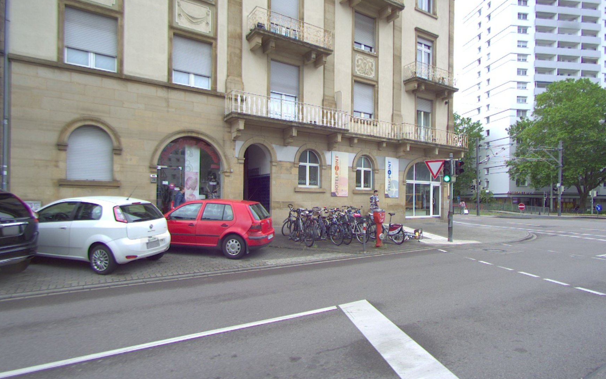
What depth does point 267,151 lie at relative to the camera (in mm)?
15764

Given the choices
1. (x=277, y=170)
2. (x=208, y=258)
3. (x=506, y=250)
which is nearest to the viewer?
(x=208, y=258)

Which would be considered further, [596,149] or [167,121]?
[596,149]

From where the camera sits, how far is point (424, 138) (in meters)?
22.7

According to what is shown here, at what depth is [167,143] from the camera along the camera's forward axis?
14376 mm

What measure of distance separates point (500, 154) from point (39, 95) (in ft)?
263

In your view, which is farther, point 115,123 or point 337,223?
point 115,123

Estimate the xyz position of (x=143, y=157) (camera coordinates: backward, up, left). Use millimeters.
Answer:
(-12783, 1128, 5946)

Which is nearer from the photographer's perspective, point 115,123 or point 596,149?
point 115,123

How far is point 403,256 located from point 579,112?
2306 inches

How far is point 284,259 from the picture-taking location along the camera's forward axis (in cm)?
887

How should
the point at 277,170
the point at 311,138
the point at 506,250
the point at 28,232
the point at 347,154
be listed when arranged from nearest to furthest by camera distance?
1. the point at 28,232
2. the point at 506,250
3. the point at 277,170
4. the point at 311,138
5. the point at 347,154

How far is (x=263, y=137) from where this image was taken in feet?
51.0

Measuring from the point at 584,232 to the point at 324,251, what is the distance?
1467 centimetres

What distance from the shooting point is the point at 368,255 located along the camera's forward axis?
9.70 m

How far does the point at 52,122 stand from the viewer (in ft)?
36.9

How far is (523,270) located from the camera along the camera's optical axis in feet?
24.8

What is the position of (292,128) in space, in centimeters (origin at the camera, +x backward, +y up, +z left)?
(-1552, 260, 49)

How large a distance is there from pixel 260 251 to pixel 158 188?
11028 millimetres

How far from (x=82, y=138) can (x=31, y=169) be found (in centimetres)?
181

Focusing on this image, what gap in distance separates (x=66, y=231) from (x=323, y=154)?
39.7ft

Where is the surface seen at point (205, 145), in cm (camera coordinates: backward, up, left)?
(-1430, 173, 406)

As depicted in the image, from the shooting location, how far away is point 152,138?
1295cm
